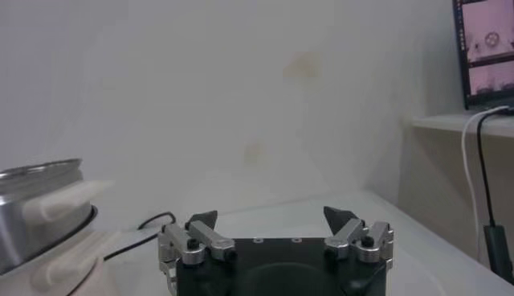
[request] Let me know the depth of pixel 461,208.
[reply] 696 mm
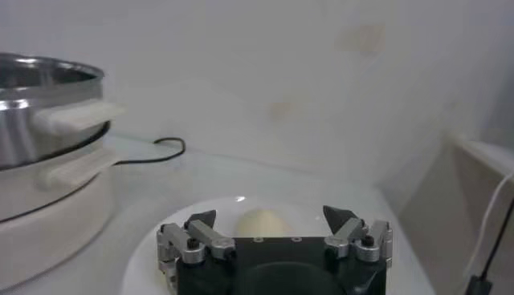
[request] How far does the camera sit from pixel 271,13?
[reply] 547 mm
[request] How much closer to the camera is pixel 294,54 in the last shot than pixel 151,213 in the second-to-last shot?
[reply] 92 mm
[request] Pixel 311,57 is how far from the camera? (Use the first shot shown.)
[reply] 624 mm
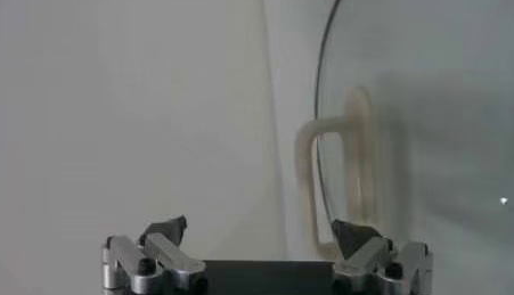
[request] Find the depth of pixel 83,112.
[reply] 491 mm
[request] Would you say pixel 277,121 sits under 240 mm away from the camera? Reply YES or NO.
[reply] NO
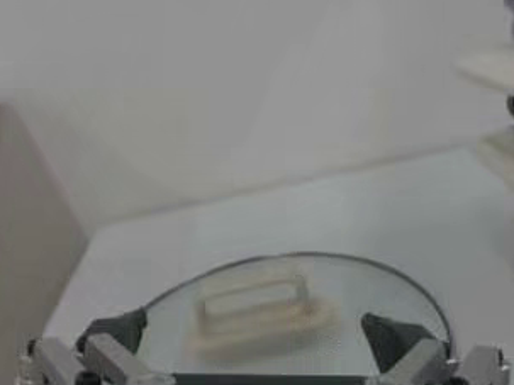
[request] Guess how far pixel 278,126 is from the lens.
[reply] 702 mm
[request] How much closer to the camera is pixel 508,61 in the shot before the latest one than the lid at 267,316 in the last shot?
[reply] 267 mm
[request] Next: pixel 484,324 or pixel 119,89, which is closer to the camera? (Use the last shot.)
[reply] pixel 484,324
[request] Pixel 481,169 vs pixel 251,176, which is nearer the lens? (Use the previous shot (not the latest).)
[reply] pixel 481,169
